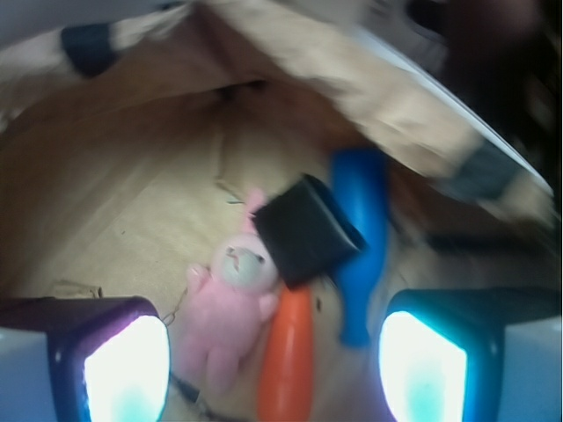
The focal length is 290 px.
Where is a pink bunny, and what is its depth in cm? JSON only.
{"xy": [230, 309], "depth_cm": 14.3}
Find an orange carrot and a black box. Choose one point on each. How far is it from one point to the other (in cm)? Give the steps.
Orange carrot: pixel (286, 360), depth: about 15.1 cm
Black box: pixel (307, 230), depth: about 14.4 cm
Offset across the image: about 7.0 cm
Depth offset = 15.1 - 14.4 = 0.7 cm
Total distance = sqrt(offset across the image^2 + depth offset^2) = sqrt(7.0^2 + 0.7^2) = 7.0 cm
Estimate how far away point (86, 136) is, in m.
0.15
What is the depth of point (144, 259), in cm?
16.9
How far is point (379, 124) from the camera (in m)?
0.10
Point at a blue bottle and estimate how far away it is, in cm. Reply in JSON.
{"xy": [366, 202], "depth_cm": 15.8}
